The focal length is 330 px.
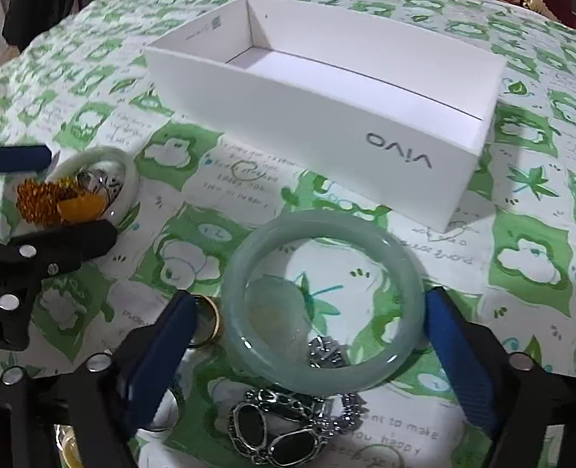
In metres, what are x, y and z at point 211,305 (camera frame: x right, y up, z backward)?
(-0.029, -0.027, -0.120)

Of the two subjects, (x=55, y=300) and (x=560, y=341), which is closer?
(x=560, y=341)

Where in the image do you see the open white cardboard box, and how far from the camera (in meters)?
(327, 108), 0.117 meters

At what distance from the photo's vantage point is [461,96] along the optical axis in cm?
16.1

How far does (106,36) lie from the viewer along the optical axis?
0.949ft

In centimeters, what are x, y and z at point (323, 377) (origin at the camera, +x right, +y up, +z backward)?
(1.0, -4.4, -9.5)

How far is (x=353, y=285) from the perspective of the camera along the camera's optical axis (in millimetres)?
121

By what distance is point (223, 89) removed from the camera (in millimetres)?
145

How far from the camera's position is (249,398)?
9.9 centimetres

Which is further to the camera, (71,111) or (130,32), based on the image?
(130,32)

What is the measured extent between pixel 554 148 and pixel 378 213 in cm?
12.5

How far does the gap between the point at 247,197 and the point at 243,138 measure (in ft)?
0.124

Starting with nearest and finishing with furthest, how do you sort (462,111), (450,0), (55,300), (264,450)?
(264,450) → (55,300) → (462,111) → (450,0)

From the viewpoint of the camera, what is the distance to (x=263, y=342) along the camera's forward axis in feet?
0.341

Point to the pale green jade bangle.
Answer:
(323, 293)

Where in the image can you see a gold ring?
(206,319)

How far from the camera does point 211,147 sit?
167 mm

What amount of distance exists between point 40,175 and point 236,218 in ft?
0.480

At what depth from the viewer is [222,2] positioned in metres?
0.305

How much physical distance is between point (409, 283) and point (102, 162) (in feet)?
0.567
